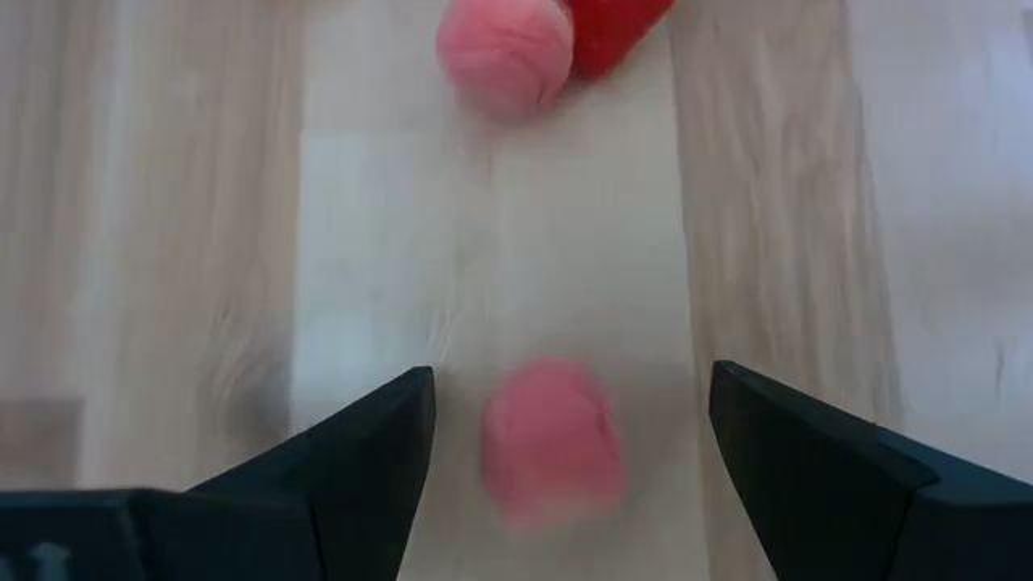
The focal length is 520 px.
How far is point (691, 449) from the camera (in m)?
0.11
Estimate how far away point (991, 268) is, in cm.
12.0
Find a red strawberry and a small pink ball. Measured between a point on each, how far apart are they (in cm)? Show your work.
Red strawberry: pixel (615, 23), depth ≈ 10.9 cm
Small pink ball: pixel (504, 37), depth ≈ 10.1 cm
Gap in the image plane ≈ 2.4 cm
Depth gap = 10.9 − 10.1 = 0.8 cm
Straight-line distance = √(gap in the image plane² + depth gap²) = √(2.4² + 0.8²) = 2.5 cm
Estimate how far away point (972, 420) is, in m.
0.12
